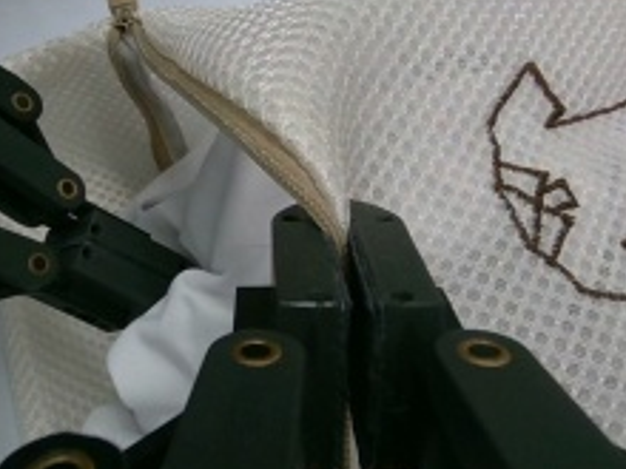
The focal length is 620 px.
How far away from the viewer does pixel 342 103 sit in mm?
141

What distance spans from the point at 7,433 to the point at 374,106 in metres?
0.142

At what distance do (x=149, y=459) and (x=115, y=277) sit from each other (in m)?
0.089

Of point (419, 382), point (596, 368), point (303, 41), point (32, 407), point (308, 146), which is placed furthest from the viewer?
point (32, 407)

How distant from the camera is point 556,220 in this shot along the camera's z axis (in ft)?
0.560

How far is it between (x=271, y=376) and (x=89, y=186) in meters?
0.161

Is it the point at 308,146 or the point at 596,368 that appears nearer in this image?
the point at 308,146

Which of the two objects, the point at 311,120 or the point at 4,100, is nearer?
the point at 311,120

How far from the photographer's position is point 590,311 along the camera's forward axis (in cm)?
16.5

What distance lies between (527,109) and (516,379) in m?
0.126

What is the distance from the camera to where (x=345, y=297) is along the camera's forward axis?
0.084 m

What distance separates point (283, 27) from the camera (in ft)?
0.429

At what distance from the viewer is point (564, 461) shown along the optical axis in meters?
0.056

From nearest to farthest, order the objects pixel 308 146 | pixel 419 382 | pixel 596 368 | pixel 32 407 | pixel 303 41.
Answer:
pixel 419 382 < pixel 308 146 < pixel 303 41 < pixel 596 368 < pixel 32 407

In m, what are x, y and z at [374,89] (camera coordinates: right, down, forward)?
(0.015, -0.036, 0.152)

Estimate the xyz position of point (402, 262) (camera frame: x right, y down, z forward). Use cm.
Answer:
(1.3, 0.4, 8.9)

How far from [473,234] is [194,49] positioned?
0.271 ft

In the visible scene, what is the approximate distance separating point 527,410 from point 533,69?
14.0 centimetres

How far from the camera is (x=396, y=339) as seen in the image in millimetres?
79

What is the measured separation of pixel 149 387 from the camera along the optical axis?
0.123 m

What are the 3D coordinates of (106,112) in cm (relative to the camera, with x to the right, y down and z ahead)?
(-7.2, -4.2, 20.9)

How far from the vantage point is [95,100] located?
20.8 cm

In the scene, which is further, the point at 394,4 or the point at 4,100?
the point at 394,4
